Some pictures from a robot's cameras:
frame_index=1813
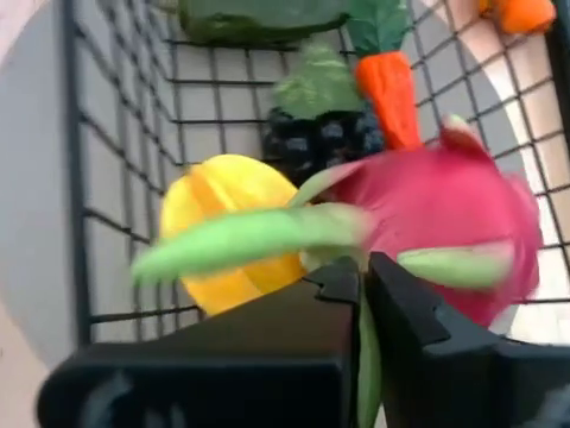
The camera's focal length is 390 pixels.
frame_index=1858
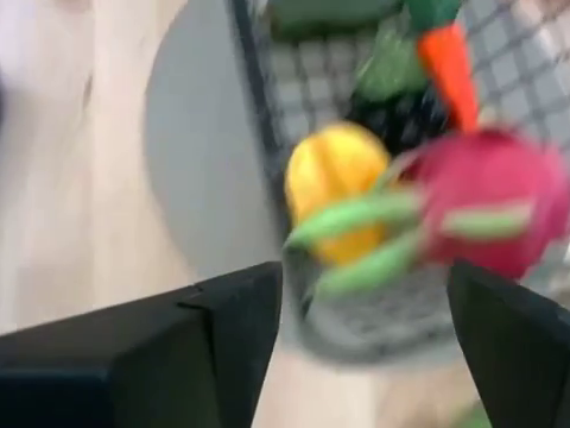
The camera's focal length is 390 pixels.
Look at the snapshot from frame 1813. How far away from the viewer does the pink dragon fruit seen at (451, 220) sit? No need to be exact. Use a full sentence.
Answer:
From the lens, the pink dragon fruit seen at (451, 220) is about 12 cm away.
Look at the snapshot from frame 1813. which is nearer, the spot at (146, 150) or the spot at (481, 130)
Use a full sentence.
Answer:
Looking at the spot at (146, 150) and the spot at (481, 130), the camera sits closer to the spot at (146, 150).
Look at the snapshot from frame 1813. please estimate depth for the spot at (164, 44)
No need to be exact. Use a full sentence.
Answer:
The spot at (164, 44) is at a depth of 25 cm.
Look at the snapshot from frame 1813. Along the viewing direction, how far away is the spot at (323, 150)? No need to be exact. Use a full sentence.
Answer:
The spot at (323, 150) is at a depth of 22 cm.
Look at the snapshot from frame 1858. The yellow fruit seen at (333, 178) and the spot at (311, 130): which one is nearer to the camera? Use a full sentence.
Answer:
When the yellow fruit seen at (333, 178) and the spot at (311, 130) are compared by distance to the camera, the closer is the yellow fruit seen at (333, 178).
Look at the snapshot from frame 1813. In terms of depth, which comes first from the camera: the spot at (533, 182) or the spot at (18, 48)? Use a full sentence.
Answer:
For the spot at (533, 182) versus the spot at (18, 48), closer to the camera is the spot at (18, 48).
